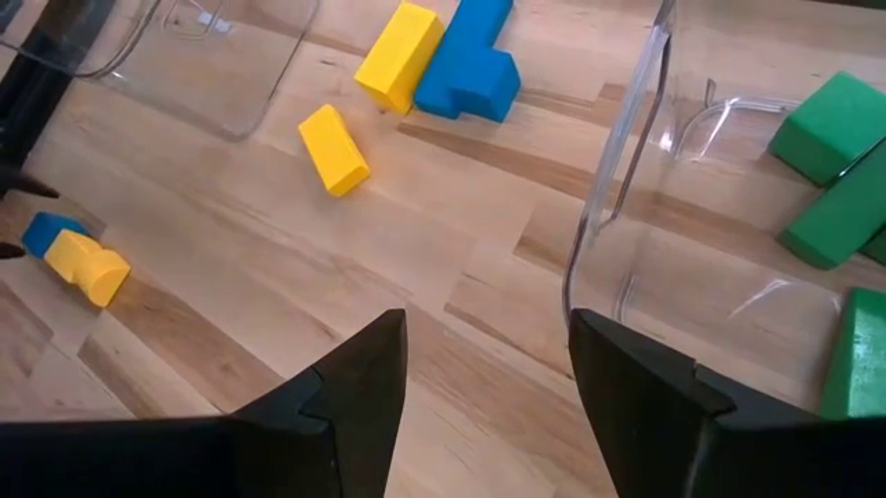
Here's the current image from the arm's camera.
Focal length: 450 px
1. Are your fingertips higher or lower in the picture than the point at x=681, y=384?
higher
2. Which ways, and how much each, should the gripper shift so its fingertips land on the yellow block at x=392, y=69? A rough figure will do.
5 cm to the left, 6 cm up, 21 cm forward
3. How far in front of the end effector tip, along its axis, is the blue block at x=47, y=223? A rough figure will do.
about 27 cm
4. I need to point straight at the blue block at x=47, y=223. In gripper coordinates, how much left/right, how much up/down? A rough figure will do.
36 cm to the left, 6 cm down
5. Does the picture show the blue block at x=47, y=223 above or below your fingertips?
above
